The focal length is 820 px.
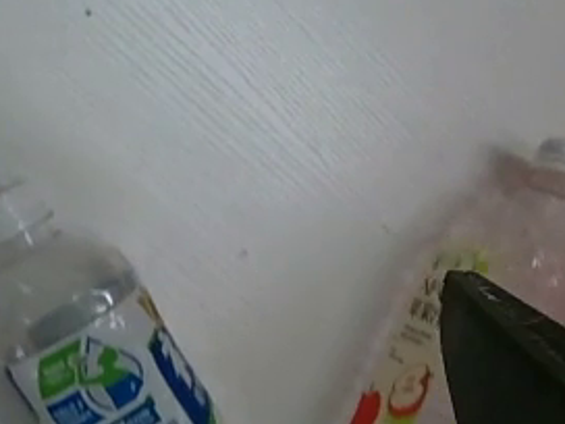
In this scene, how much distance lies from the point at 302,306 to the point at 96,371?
4.86 inches

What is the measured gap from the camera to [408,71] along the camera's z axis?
1.339 feet

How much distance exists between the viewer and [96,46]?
358mm

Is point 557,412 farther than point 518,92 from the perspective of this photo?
No

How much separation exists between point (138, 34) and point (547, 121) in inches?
8.64

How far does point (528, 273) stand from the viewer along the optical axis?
352 millimetres

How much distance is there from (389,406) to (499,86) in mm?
174

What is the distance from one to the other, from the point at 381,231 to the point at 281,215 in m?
0.053

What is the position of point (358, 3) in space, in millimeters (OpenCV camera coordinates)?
(37, -101, 397)

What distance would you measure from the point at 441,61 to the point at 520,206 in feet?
0.285

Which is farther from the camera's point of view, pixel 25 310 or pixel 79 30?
pixel 79 30

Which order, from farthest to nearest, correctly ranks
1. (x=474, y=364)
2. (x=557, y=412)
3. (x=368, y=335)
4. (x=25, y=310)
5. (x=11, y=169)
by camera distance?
(x=368, y=335)
(x=11, y=169)
(x=25, y=310)
(x=474, y=364)
(x=557, y=412)

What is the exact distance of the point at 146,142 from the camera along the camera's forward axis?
1.211ft

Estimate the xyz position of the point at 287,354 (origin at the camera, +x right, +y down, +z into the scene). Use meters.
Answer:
(0.002, 0.069, 0.399)

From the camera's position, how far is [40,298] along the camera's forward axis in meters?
0.308

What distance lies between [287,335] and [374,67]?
0.452 feet

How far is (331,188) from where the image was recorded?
0.400 metres

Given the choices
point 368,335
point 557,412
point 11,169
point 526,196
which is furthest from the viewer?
point 368,335

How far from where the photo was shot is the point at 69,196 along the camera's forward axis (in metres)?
0.360

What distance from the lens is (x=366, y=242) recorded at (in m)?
0.408

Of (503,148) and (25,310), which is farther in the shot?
(503,148)

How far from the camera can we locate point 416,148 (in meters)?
0.413

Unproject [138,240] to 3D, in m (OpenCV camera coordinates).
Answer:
(-0.066, 0.013, 0.371)
